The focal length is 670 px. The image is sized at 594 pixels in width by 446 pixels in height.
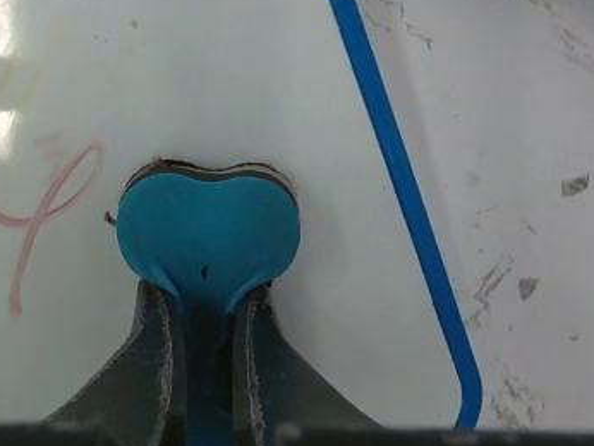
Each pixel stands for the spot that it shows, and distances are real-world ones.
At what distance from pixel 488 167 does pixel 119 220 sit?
0.492ft

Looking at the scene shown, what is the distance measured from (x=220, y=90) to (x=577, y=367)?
0.14m

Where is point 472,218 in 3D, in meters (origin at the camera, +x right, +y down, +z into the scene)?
(0.058, -0.002, 0.232)

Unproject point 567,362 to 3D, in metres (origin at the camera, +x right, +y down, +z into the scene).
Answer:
(0.083, 0.043, 0.216)

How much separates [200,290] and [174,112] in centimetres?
4.4

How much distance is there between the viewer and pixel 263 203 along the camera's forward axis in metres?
0.13

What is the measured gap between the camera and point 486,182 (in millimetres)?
236

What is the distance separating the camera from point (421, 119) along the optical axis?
0.24 metres

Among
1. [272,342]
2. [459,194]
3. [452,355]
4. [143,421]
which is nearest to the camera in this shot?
[143,421]

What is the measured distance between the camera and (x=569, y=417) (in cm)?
21.1

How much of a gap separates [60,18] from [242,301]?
0.235ft

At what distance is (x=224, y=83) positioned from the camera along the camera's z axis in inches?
6.00

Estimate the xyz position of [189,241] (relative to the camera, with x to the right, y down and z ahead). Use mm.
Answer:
(-21, 3, 129)

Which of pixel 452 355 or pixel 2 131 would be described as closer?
pixel 2 131

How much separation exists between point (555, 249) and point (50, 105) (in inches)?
6.57

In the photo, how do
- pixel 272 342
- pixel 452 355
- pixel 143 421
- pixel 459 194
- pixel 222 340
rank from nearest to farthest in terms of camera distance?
pixel 143 421
pixel 272 342
pixel 222 340
pixel 452 355
pixel 459 194

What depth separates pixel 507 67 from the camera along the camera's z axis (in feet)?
0.83

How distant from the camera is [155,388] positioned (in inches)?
3.44

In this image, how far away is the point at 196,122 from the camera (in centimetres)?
15.1

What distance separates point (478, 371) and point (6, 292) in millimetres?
143

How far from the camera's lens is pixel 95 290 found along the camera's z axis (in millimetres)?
145

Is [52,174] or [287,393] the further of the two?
[52,174]

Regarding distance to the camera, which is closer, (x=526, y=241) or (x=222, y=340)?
(x=222, y=340)
